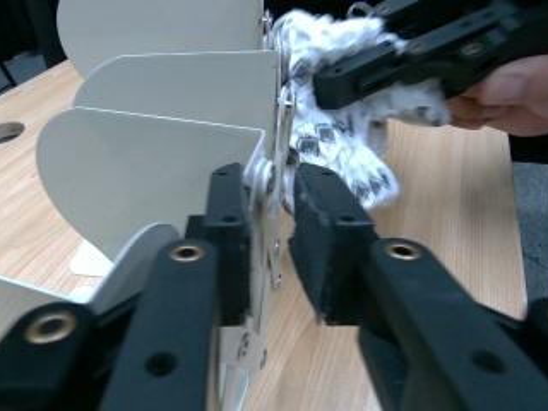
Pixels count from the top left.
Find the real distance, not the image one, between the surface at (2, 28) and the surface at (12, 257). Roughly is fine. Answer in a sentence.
The estimated distance from the surface at (12, 257) to the surface at (2, 28) is 252 centimeters.
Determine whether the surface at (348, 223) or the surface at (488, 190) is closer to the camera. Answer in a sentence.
The nearer to the camera, of the surface at (348, 223) and the surface at (488, 190), is the surface at (348, 223).
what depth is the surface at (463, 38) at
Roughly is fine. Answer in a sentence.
The distance between the lens and the surface at (463, 38) is 17 centimeters.
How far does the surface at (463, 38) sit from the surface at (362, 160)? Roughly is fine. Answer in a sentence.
The direct distance between the surface at (362, 160) and the surface at (463, 38) works out to 7 centimeters.
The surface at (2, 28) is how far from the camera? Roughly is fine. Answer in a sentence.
The distance from the camera to the surface at (2, 28) is 206 centimeters.
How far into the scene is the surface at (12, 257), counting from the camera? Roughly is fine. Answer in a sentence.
Along the camera's viewing axis, the surface at (12, 257) is 27 centimeters out.
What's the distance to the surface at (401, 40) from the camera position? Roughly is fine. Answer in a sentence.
The surface at (401, 40) has a depth from the camera of 19 centimeters.
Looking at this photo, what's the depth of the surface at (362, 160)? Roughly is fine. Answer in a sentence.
From where the picture was taken, the surface at (362, 160) is about 18 centimeters away.
